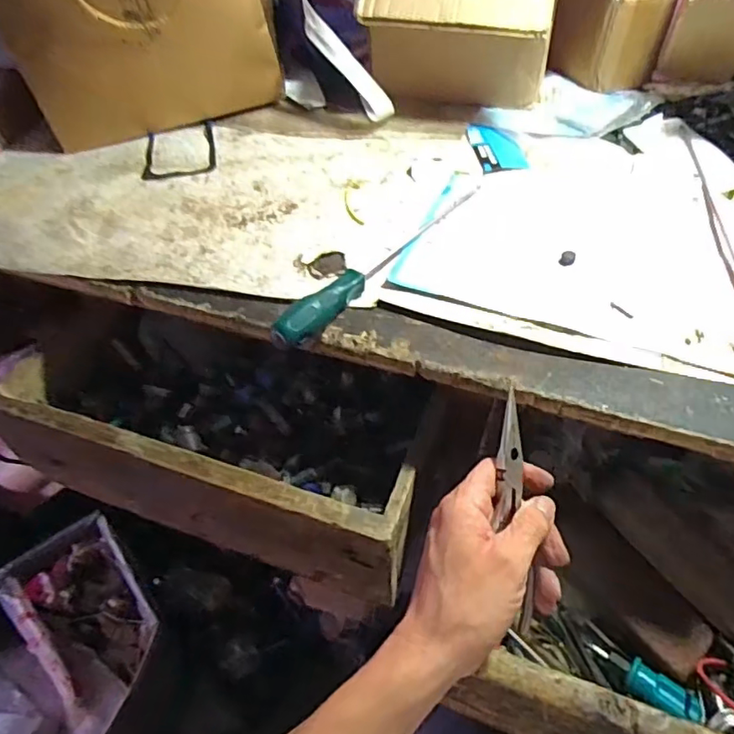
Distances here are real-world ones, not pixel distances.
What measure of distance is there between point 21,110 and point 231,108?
24.0 cm

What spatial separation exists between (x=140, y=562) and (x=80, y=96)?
2.386 ft

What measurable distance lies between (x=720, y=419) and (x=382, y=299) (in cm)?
26.4

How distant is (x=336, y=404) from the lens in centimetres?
54.6

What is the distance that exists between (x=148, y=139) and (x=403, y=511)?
53.3 centimetres

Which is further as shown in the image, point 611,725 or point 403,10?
point 403,10

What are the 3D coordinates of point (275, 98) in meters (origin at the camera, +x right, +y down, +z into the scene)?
(-0.116, -0.344, 0.696)

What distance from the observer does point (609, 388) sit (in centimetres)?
40.7

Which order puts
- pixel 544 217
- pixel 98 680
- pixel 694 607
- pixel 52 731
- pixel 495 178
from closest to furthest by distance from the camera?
pixel 694 607
pixel 544 217
pixel 495 178
pixel 98 680
pixel 52 731

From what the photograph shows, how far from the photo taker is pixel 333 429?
536 mm

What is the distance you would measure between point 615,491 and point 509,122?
0.43 m

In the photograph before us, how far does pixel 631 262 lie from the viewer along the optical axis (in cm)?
48.5

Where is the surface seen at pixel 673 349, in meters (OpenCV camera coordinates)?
(0.236, -0.015, 0.424)

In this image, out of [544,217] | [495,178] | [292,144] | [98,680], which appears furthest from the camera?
[98,680]

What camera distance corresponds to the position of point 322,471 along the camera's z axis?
20.15 inches

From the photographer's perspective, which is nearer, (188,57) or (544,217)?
(544,217)

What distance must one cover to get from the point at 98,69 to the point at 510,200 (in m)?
0.48

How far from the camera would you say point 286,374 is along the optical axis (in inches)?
22.29

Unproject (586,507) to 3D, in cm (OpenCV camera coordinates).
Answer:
(19.5, 12.2, 50.5)

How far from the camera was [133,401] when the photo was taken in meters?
0.59

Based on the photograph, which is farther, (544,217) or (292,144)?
(292,144)

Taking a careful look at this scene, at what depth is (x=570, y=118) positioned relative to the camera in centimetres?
63.9

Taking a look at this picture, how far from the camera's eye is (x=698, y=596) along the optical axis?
45.6cm
